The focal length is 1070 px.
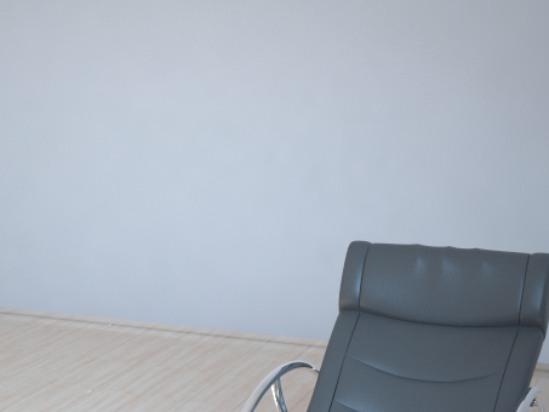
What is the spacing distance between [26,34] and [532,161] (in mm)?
2994

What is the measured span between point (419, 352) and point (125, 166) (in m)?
2.98

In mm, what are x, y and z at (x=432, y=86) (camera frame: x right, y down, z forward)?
(798, -604, 5531)

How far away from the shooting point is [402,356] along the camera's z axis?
367cm

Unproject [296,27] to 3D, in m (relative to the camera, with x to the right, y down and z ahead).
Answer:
(0.11, -0.94, 5.73)

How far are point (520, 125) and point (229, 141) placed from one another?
61.8 inches

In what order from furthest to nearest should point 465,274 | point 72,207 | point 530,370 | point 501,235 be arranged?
point 72,207 > point 501,235 > point 465,274 > point 530,370

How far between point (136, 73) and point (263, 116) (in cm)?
80

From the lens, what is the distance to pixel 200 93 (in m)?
5.98

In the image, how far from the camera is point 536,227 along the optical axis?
5.45 m

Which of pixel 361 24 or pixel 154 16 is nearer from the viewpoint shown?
pixel 361 24

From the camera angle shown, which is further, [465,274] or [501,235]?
[501,235]

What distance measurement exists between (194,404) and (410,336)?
1608mm

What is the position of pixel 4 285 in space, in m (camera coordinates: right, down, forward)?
(-1.69, 0.50, 6.65)

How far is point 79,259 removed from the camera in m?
6.42

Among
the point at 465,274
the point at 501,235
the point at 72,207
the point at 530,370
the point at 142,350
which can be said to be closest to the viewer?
the point at 530,370

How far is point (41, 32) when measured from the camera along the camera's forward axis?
628cm

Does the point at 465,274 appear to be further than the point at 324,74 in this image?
No

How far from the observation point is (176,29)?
5.98 meters

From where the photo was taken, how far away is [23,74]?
20.9 ft

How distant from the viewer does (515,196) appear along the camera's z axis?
17.9 feet

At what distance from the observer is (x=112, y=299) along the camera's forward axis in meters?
6.38

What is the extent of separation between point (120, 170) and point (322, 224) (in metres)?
1.26
